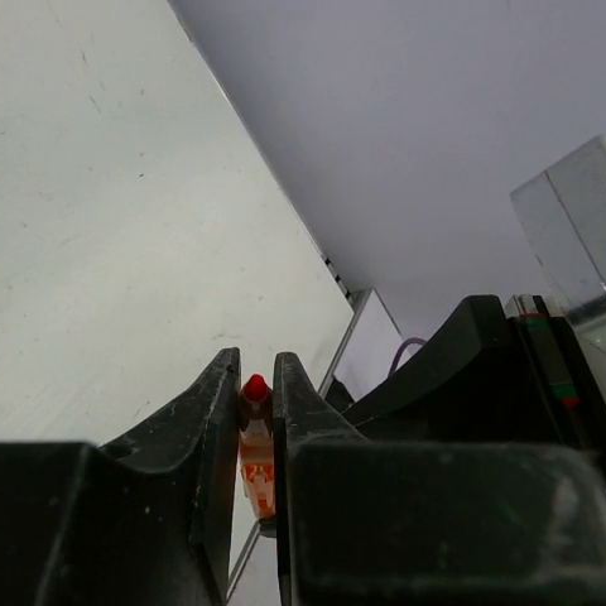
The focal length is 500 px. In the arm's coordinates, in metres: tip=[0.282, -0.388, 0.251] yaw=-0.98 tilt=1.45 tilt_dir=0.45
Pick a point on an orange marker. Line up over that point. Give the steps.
Orange marker: pixel (256, 397)
Where the gripper would land: (259, 363)
Gap right in the image ≈ -0.012 m
Gap up in the image ≈ -0.016 m
Image right, in the arm's axes = (cos(yaw), sin(yaw)) = (cos(-0.98), sin(-0.98)) = (0.557, -0.830)
Image up, in the arm's axes = (-sin(yaw), cos(yaw)) = (0.830, 0.557)
Move = gap right × image right + gap up × image up = -0.012 × (0.557, -0.830) + (-0.016) × (0.830, 0.557) = (-0.020, 0.001) m
Goal = tip + move = (0.282, -0.388) + (-0.020, 0.001) = (0.262, -0.387) m
Length of the move = √((-0.020)² + 0.001²) = 0.02002 m
Lined up before moving (within 0.02 m)? 0.02002 ≥ 0.02, so no
